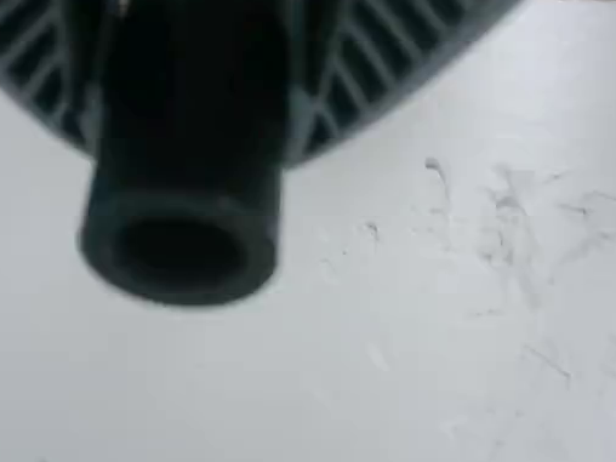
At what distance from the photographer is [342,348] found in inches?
10.42

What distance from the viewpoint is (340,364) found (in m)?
0.265

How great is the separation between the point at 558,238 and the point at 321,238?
0.372 ft

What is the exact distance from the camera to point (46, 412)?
270 mm

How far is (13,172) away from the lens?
268 millimetres

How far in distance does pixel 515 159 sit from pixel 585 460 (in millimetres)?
152

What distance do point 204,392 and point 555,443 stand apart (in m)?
0.175

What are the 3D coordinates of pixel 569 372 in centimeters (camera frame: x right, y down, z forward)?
(12.7, 6.9, 25.9)

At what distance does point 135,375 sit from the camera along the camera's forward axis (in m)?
0.268

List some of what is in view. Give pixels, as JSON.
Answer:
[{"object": "black sleeve", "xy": [181, 206]}]

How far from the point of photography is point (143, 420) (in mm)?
269

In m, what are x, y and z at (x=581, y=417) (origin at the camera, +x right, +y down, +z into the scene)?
(0.134, 0.092, 0.260)

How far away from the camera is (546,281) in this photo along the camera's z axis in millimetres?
259

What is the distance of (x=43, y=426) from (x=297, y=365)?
0.419ft

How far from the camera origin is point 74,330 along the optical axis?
0.883 ft
